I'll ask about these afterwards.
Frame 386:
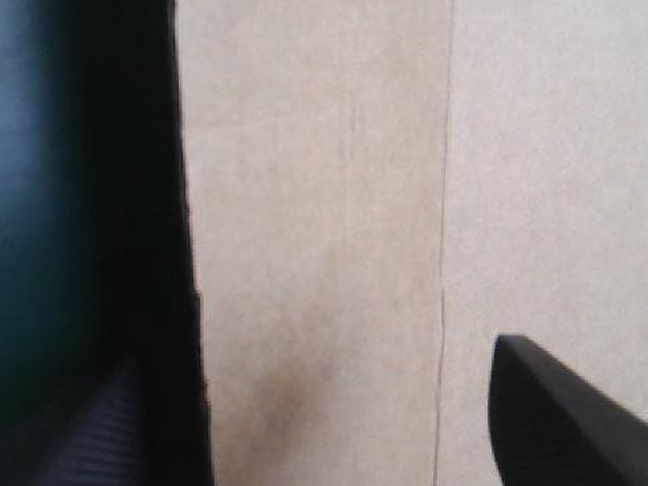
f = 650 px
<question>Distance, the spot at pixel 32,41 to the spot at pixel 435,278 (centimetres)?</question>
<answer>About 12.6 cm.</answer>
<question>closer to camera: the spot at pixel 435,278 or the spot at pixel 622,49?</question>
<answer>The spot at pixel 435,278.</answer>
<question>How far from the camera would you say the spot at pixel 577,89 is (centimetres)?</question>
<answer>About 22.2 cm.</answer>
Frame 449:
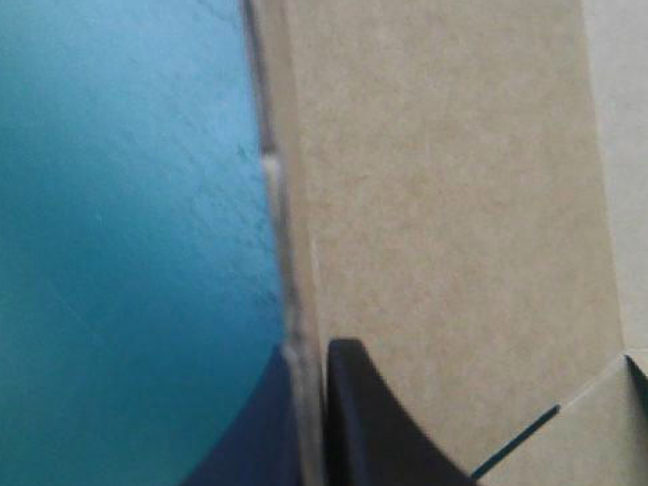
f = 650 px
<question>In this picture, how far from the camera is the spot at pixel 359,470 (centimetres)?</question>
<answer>About 7.7 cm.</answer>
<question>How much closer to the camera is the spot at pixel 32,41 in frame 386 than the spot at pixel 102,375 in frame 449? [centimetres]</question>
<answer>20.9 cm.</answer>
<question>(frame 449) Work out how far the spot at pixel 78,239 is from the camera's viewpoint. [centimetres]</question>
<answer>About 32.8 cm.</answer>
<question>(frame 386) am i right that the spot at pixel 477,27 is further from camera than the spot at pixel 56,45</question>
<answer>Yes.</answer>
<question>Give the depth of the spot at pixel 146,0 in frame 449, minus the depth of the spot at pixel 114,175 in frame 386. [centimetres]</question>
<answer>21.7 cm.</answer>
